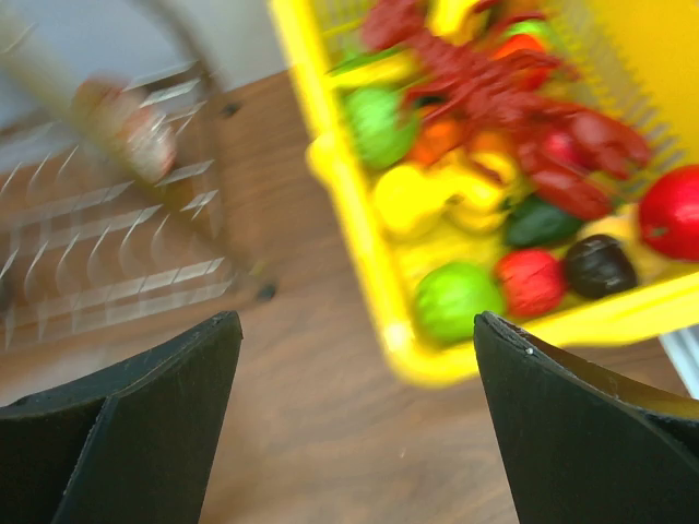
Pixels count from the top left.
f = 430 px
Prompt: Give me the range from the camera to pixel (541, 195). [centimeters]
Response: 41.3

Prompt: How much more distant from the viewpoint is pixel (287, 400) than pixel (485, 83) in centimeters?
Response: 6.7

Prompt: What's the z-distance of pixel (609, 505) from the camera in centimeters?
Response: 7.1

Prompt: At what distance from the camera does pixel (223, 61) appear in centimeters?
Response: 52.8

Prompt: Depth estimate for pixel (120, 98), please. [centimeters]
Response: 47.1

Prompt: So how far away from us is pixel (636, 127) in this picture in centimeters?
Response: 40.4

